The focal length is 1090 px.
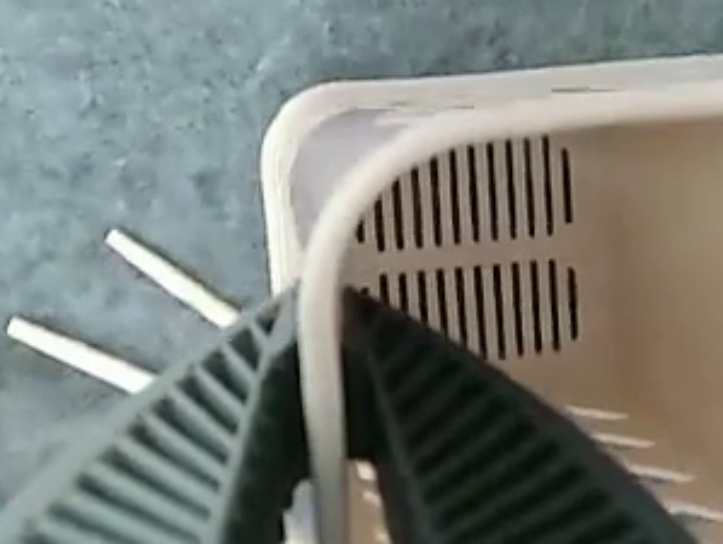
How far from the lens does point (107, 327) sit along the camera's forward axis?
264 mm

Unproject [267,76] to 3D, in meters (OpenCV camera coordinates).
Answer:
(-0.023, -0.047, 0.261)

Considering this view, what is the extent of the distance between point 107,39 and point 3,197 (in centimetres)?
4.4

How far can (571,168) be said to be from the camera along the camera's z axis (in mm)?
256

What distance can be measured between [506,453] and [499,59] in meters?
0.179

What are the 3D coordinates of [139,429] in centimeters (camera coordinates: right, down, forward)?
(-2.2, 1.5, 11.0)

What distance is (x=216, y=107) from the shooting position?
0.858 ft

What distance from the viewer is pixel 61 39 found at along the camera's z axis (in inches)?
10.31

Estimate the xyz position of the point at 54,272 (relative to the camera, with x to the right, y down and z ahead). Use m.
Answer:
(-0.072, 0.000, 0.264)

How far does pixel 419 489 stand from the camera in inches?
4.02

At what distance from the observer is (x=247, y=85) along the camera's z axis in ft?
0.857

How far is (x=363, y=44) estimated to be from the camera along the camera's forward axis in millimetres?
261

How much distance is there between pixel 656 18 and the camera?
26.5 centimetres

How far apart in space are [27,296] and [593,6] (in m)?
0.154

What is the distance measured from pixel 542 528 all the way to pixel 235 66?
18.7 cm

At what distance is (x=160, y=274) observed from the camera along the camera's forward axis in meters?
0.263

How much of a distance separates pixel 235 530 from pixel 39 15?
19.5cm

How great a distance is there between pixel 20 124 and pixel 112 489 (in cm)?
18.0
